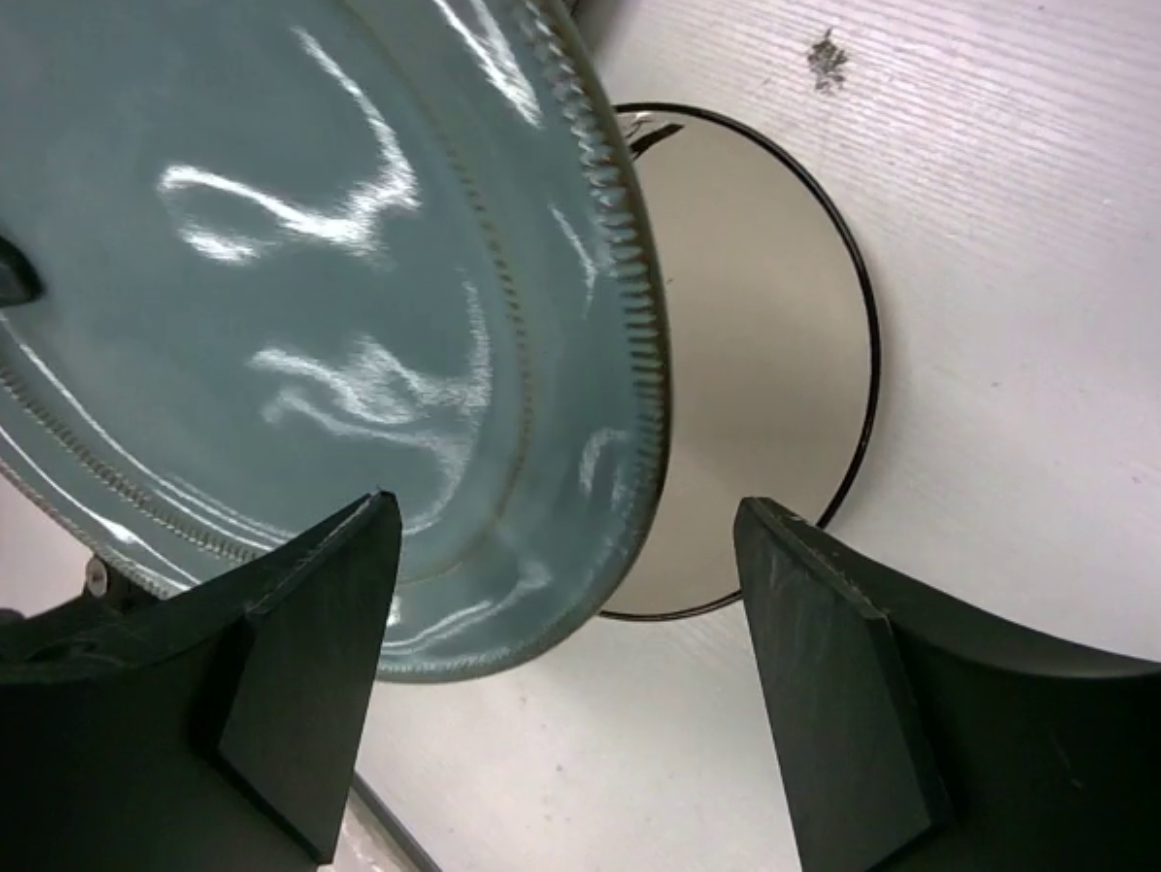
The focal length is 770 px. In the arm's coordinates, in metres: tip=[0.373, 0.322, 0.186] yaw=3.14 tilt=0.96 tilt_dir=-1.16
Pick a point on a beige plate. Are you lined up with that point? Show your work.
Beige plate: pixel (765, 368)
Where the gripper would land if lowered vertically: (564, 509)
Offset right in the picture ~ -0.008 m (measured parallel to the ground, though from here the point appears right of the landing spot)
Offset up in the picture ~ 0.033 m
Picture right, in the arm's axes = (cos(yaw), sin(yaw)) = (cos(3.14), sin(3.14)) = (-1.000, 0.002)
Picture up, in the arm's axes = (-sin(yaw), cos(yaw)) = (-0.002, -1.000)
Move = offset right * picture right + offset up * picture up = -0.008 * (-1.000, 0.002) + 0.033 * (-0.002, -1.000) = (0.008, -0.033) m
New position = tip + move = (0.373, 0.322) + (0.008, -0.033) = (0.381, 0.289) m
Length of the move = sqrt(0.008**2 + (-0.033)**2) = 0.034 m
Lined up (within 0.02 m)? 0.034 >= 0.02, so no
